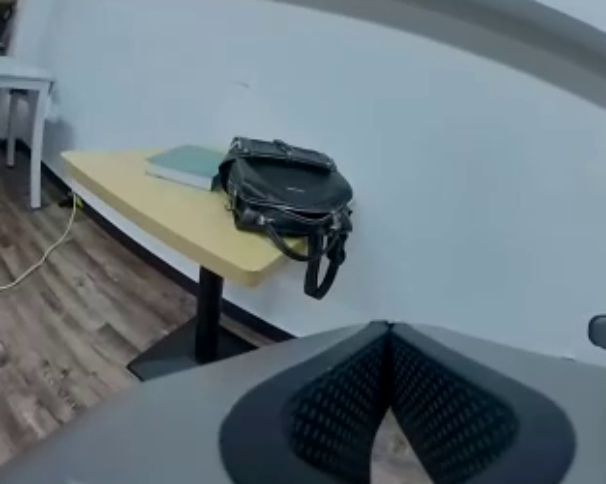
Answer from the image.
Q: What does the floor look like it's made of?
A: Wood or wood-look planks
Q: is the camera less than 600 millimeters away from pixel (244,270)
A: Yep
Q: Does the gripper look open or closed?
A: The gripper's fingers look closed, with their tips meeting.
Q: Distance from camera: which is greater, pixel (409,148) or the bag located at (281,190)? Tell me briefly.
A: pixel (409,148)
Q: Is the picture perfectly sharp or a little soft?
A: A little soft
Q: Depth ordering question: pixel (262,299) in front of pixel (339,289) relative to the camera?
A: Nope
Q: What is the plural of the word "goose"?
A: The plural of "goose" is "geese".
